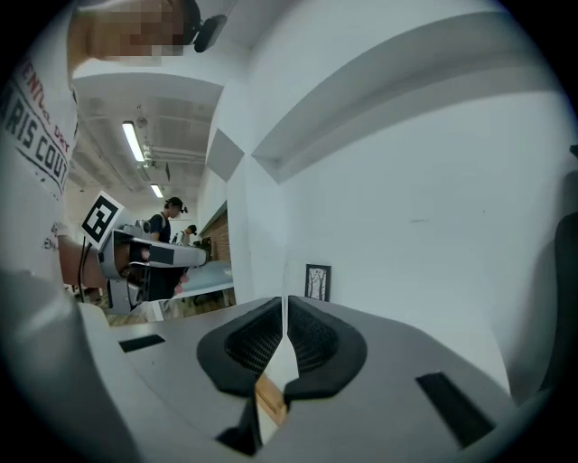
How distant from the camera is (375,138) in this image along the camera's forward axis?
33.6 cm

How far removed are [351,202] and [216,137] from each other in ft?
2.44

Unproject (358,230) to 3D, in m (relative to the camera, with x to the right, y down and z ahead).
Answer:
(0.224, 0.001, 0.408)

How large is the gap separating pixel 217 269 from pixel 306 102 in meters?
1.51

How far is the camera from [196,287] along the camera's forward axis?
0.82 metres

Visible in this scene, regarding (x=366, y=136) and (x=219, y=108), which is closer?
(x=366, y=136)

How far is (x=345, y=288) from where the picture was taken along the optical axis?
17.35 inches

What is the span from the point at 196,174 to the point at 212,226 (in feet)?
5.41

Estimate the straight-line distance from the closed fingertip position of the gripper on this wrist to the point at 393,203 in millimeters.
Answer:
387

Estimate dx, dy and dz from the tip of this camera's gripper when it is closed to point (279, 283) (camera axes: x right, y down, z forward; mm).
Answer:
(-36, 220, 564)

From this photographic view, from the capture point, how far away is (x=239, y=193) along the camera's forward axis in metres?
0.69

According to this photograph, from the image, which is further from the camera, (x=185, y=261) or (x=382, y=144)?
(x=382, y=144)

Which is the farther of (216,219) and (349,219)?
(216,219)

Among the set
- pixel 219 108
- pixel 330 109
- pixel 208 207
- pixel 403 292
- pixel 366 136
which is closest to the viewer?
pixel 403 292

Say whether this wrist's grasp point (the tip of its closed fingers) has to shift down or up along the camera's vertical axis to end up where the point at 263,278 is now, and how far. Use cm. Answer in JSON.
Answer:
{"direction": "down", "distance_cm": 17.5}

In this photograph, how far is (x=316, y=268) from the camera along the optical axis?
0.53 m

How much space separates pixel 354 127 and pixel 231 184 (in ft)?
2.46

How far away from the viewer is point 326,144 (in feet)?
1.57

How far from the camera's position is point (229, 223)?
0.88 meters

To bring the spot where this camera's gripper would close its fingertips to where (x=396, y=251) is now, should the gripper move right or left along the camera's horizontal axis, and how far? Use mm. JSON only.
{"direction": "right", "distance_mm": 306}

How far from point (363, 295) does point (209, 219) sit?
2201mm

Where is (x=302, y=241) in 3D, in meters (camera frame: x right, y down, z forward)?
(0.067, 0.053, 0.603)

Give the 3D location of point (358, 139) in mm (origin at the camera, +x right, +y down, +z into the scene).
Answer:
(234, -302, 380)

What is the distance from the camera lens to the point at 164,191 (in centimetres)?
320.0

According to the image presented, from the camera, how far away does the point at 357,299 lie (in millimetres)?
403

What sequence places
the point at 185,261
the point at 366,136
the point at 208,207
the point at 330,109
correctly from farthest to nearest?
1. the point at 208,207
2. the point at 330,109
3. the point at 366,136
4. the point at 185,261

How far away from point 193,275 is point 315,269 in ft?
3.79
